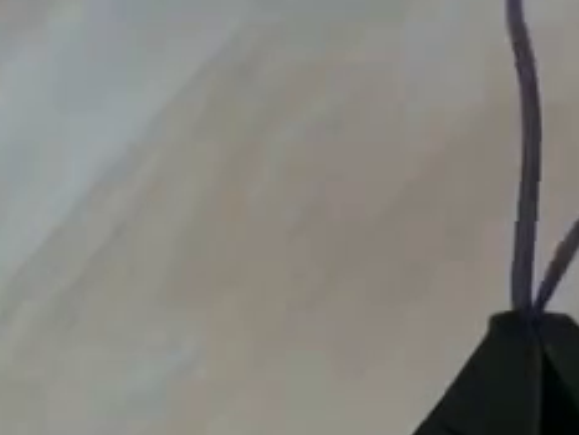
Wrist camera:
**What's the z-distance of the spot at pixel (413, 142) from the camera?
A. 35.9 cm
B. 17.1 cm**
B.

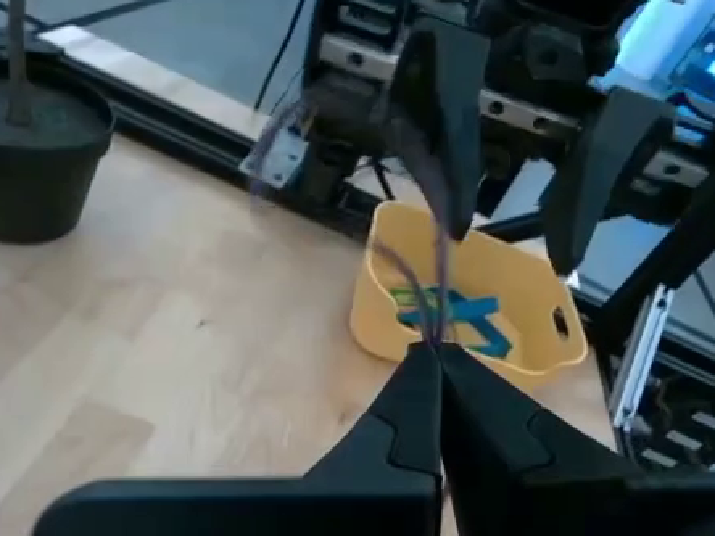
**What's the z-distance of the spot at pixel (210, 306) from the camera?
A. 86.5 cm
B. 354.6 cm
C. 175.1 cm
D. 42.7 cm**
D.

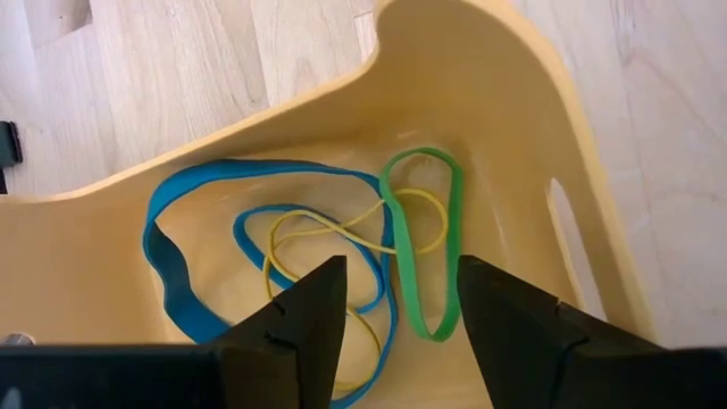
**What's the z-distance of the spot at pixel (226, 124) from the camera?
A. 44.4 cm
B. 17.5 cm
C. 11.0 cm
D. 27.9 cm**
B.

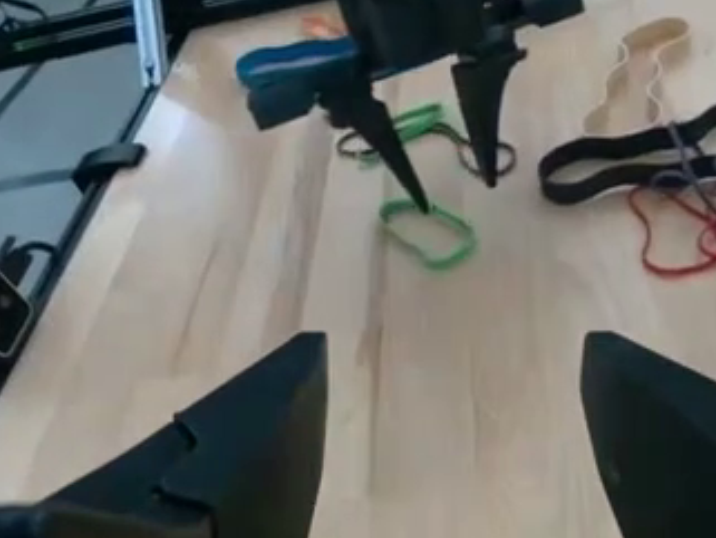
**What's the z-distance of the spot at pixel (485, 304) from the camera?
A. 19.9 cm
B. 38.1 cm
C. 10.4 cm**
B.

